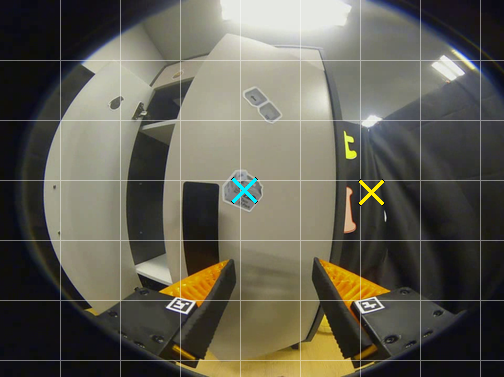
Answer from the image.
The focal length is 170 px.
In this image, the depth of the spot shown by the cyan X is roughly 252 mm.
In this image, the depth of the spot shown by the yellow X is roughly 949 mm.
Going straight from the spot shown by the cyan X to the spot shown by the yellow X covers 1087 mm.
